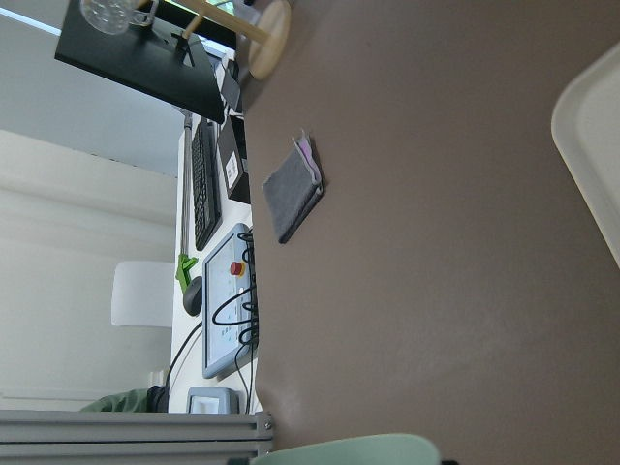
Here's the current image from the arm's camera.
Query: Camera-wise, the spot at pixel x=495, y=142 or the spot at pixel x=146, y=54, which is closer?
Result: spot at pixel x=495, y=142
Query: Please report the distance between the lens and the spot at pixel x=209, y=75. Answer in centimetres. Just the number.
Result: 101.1
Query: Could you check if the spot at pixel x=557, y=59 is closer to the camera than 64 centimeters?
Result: yep
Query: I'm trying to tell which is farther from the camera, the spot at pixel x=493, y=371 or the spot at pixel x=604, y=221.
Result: spot at pixel x=493, y=371
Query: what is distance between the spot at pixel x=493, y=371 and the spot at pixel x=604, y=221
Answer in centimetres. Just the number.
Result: 13.7
